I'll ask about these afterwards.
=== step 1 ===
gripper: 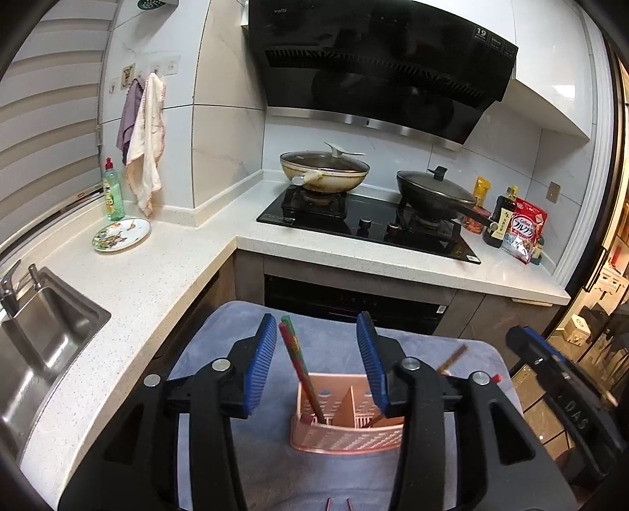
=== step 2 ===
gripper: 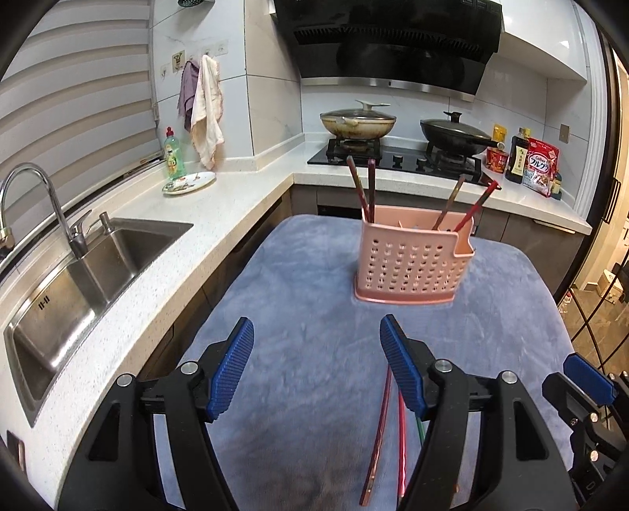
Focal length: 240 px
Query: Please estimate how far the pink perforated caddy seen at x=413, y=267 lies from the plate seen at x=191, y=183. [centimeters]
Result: Close to 76.1 cm.
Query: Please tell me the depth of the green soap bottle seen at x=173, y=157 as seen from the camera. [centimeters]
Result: Looks like 79.2 cm.
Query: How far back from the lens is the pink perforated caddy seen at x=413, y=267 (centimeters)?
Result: Roughly 33.9 cm.
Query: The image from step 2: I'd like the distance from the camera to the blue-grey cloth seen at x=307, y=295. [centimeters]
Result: It's roughly 40.8 cm from the lens.
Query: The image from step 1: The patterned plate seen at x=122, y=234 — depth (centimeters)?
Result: Looks like 55.2 cm.
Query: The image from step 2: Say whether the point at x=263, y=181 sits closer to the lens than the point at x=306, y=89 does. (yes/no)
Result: Yes
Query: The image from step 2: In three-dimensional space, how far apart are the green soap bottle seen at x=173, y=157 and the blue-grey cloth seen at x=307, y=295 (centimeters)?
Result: Somewhere around 81.5 cm.
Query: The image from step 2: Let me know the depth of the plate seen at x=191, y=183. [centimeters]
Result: Approximately 74.6 cm.
